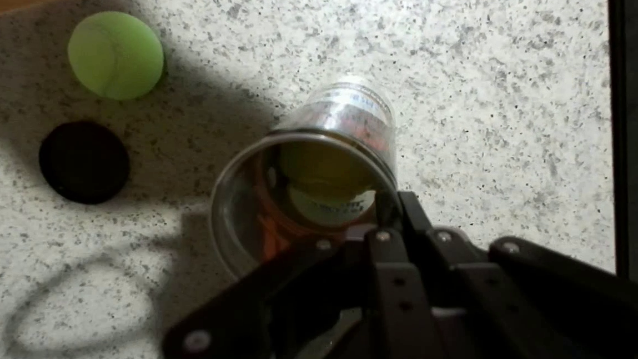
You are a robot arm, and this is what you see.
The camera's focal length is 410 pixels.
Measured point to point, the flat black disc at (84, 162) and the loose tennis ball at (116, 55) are 12.6 centimetres apart.
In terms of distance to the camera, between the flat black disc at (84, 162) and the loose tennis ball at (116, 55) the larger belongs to the flat black disc.
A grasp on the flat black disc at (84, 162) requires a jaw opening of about 7.6 centimetres.
